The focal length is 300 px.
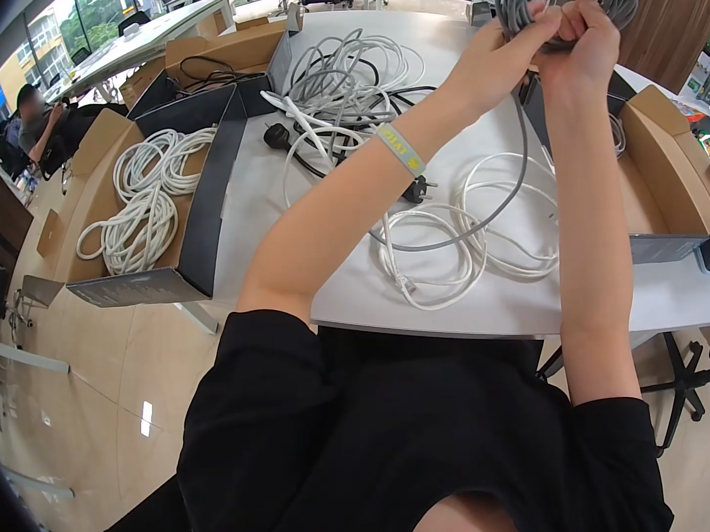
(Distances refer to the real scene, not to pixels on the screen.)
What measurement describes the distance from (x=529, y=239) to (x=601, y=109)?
0.649 ft

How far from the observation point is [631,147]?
1.152 feet

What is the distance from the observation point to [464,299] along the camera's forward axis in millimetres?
304

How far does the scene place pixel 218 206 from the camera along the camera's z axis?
1.202ft

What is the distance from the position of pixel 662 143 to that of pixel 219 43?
1101mm

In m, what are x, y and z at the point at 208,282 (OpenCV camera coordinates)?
(-0.170, 0.021, 0.320)

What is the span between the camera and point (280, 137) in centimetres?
40.3

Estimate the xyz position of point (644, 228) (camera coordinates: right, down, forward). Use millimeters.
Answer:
(428, -50, 292)

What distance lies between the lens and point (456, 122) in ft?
0.612

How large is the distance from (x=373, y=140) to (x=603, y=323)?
25.7 centimetres

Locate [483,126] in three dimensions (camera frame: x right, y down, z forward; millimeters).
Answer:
(190, -214, 393)

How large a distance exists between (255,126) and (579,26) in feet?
1.541

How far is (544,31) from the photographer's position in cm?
12.8

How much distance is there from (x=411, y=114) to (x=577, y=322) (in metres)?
0.237

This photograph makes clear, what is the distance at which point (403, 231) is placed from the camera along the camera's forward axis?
339 millimetres

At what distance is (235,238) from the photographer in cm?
34.9

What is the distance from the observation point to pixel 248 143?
0.432m
